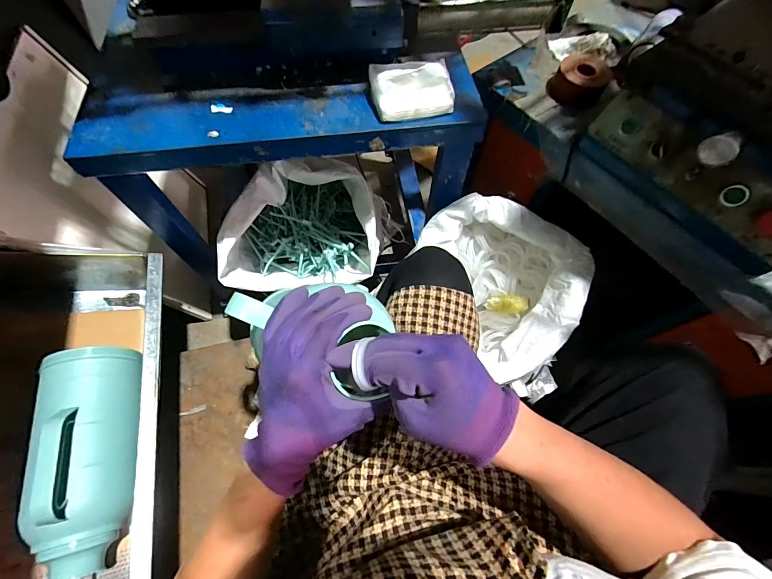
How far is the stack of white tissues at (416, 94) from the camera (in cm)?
53.4
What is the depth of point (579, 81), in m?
0.635
